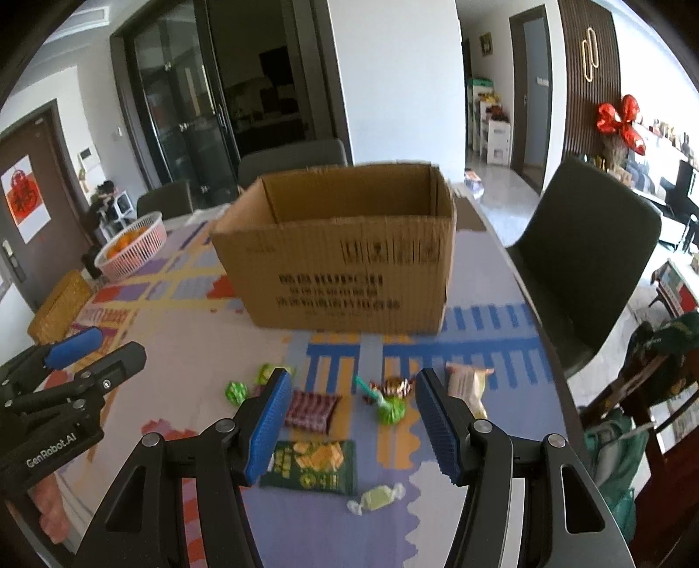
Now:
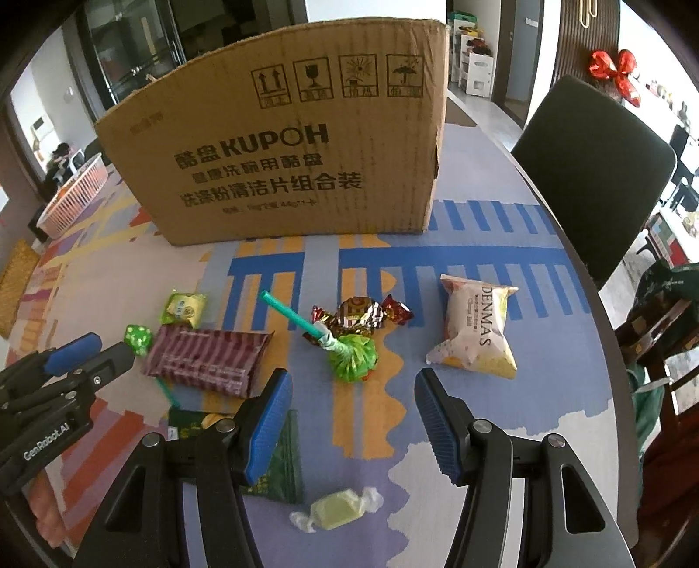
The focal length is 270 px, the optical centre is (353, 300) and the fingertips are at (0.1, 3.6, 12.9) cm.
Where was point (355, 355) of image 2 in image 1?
[393, 409]
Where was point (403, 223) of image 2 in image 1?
[424, 329]
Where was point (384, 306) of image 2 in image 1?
[410, 382]
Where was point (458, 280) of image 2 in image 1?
[456, 366]
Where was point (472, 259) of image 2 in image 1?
[468, 351]
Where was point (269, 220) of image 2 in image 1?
[338, 322]
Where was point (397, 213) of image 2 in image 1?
[421, 323]
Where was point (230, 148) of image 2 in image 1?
[320, 279]
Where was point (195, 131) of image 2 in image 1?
[297, 264]
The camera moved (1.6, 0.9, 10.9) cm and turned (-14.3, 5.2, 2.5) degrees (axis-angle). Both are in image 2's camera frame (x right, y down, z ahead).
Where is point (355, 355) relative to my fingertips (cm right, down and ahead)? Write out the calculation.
Same point in image 1: (393, 409)
Lens distortion: too large to triangulate
Estimated depth ≈ 12.9 cm
Right of the camera = (x − centre x) × depth ÷ focal length = (355 − 353) × 12.9 ÷ 270 = 0.1 cm
Down from the camera = (y − centre y) × depth ÷ focal length = (355 − 300) × 12.9 ÷ 270 = 2.6 cm
Offset = (right, down, depth) − fingertips = (0.1, 2.6, 12.9) − (0.1, 3.6, 12.9) = (0.0, -1.0, 0.0) cm
Between the fingers? yes
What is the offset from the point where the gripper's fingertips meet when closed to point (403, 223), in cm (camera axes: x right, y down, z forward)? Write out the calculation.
Same point in image 1: (424, 329)
Lens distortion: too large to triangulate
Estimated depth ≈ 18.0 cm
Right of the camera ≈ 3.5 cm
Down from the camera ≈ -5.4 cm
Offset = (right, down, depth) − fingertips = (3.5, -5.4, 18.0) − (0.1, 3.6, 12.9) = (3.4, -9.0, 5.1) cm
Between the fingers? no
